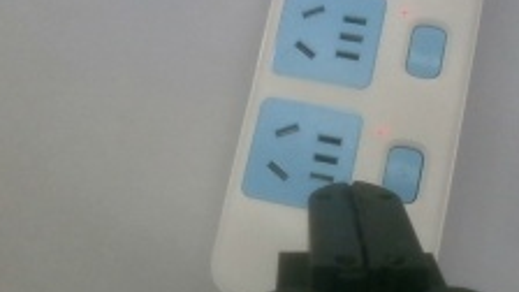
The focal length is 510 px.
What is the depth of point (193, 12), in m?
0.205
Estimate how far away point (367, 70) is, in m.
0.166
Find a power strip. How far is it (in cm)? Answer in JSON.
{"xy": [369, 45], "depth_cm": 16.7}
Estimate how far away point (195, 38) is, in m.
0.203
